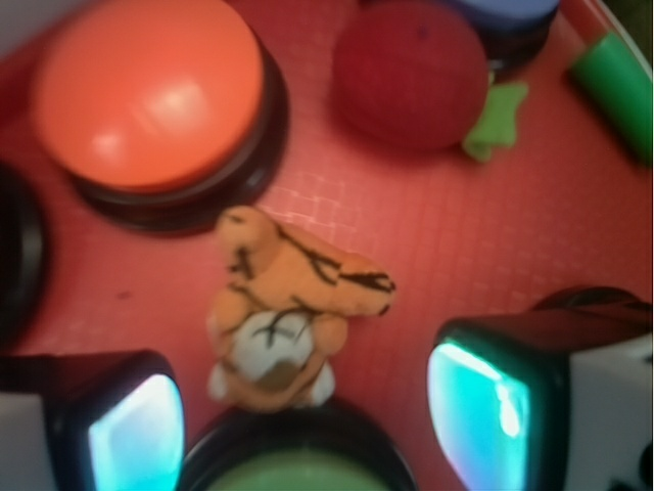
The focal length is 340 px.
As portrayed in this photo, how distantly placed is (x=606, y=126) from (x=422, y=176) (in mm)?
102

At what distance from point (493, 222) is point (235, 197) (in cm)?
10.3

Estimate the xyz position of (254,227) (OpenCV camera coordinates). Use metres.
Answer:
(-0.015, -0.006, 0.090)

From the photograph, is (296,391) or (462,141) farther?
(462,141)

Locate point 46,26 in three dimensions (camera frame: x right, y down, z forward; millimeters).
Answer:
(-114, -97, 129)

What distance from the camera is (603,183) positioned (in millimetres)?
143

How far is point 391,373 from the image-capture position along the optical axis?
0.126 metres

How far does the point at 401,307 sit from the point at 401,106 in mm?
71

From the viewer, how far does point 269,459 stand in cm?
8.9

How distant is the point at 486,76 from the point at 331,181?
6.4 cm

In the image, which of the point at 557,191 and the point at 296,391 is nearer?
the point at 296,391

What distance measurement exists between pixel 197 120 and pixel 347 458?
106mm

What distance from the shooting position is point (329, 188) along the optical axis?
0.132m

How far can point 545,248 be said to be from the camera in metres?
0.137

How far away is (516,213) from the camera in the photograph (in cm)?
13.7

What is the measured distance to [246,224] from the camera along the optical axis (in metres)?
0.090

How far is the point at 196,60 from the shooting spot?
0.100 meters

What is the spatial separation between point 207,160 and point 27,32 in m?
0.118

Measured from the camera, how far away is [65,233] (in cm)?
12.3

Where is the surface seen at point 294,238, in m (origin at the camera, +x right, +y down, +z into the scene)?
(-0.005, -0.003, 0.100)

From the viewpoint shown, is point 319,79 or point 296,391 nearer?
point 296,391
